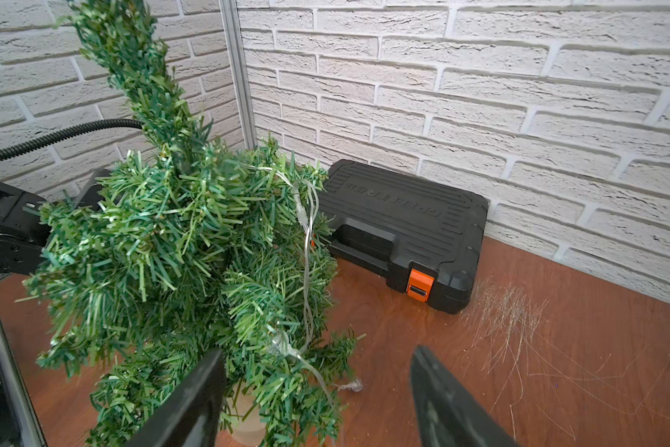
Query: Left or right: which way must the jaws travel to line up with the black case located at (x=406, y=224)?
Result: Should be right.
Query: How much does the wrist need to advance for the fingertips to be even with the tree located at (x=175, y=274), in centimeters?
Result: Close to 6.4 cm.
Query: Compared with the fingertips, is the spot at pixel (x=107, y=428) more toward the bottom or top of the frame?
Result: The spot at pixel (x=107, y=428) is closer to the bottom edge than the fingertips.
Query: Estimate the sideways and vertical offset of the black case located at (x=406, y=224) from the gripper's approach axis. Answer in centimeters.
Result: Move 16.1 cm right and 16.3 cm down.
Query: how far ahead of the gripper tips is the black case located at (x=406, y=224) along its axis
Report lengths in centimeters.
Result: 38.2 cm forward.
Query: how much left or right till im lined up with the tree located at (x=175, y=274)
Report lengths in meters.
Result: Should be 0.086 m left.
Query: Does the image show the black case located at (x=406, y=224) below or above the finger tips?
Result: In the image, the black case located at (x=406, y=224) is above the finger tips.
